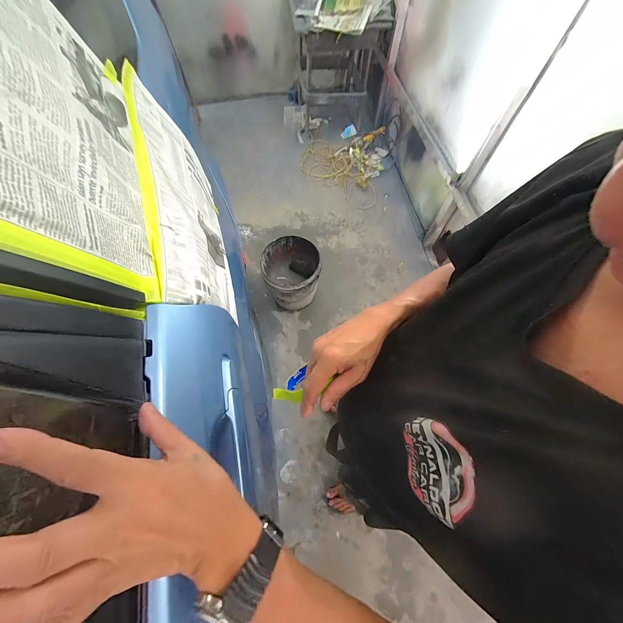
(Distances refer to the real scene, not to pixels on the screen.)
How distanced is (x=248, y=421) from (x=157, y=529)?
118.7 centimetres

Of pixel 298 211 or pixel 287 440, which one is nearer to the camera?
pixel 287 440

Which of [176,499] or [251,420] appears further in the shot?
[251,420]

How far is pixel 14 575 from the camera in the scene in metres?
0.126

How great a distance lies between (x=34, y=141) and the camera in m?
0.233

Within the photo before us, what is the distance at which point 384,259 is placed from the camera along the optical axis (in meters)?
1.718

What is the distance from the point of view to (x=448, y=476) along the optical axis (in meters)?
0.207

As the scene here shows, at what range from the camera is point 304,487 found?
1271mm

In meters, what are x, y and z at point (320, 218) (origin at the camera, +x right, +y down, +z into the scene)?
(0.060, -0.655, 1.903)

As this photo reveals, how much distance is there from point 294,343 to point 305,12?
175.3 cm

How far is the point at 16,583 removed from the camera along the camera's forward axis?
0.414 ft

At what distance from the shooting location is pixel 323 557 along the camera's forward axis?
116.2 cm

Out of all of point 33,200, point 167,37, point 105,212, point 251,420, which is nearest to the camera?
point 33,200

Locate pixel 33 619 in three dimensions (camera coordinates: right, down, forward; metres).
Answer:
(-0.132, 0.146, 0.129)

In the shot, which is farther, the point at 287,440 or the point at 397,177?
the point at 397,177

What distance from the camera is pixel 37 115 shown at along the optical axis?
239mm

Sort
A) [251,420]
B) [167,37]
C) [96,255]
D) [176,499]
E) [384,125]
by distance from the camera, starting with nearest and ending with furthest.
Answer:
[176,499], [96,255], [251,420], [167,37], [384,125]

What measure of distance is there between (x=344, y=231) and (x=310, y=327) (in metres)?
0.722

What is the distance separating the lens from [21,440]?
0.150 meters

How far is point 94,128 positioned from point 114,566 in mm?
406

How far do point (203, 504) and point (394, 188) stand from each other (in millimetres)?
2116

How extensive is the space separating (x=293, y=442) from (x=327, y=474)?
22.2 centimetres

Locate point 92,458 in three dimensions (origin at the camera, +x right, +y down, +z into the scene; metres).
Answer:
(-0.134, 0.090, 0.166)
